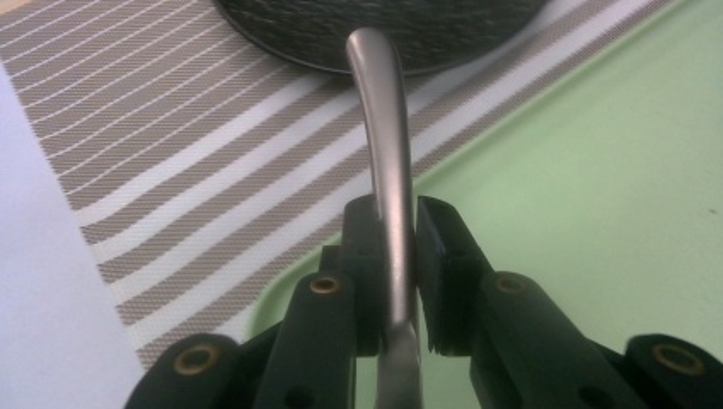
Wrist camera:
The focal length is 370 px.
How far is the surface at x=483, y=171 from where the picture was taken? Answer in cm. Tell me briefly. The distance between the lens and the surface at x=483, y=171 is 18.2 centimeters.
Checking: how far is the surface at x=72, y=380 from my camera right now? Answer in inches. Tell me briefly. The distance from the camera to the surface at x=72, y=380 is 6.3 inches.
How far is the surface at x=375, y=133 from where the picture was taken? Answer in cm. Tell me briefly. The camera is separated from the surface at x=375, y=133 by 9.8 centimeters.
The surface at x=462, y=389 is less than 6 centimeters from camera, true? no
